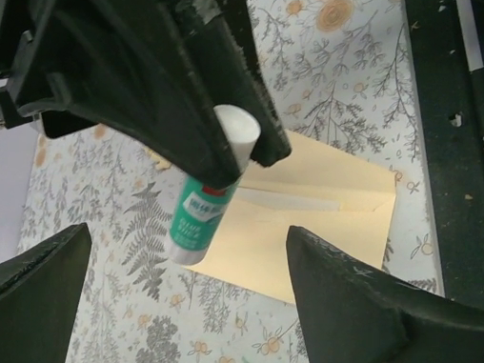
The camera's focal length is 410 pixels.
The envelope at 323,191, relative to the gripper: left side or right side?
Right.
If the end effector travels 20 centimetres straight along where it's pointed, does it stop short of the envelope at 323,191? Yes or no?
No.
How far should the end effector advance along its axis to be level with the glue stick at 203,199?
Around 8 millimetres.
